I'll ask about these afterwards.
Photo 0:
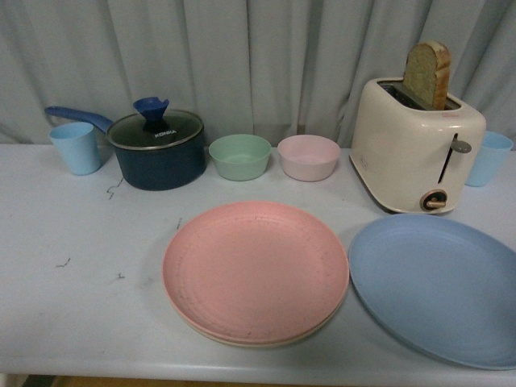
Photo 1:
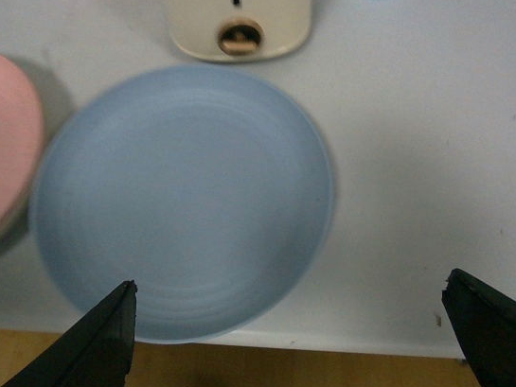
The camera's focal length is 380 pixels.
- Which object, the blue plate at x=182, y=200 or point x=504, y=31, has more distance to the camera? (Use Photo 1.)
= point x=504, y=31
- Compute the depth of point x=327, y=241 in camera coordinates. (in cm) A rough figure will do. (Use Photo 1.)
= 29
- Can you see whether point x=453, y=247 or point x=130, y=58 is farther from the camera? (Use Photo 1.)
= point x=130, y=58
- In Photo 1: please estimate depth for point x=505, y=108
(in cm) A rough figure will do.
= 35
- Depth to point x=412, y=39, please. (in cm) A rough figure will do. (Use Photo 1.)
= 39
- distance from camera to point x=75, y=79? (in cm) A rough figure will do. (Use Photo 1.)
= 36
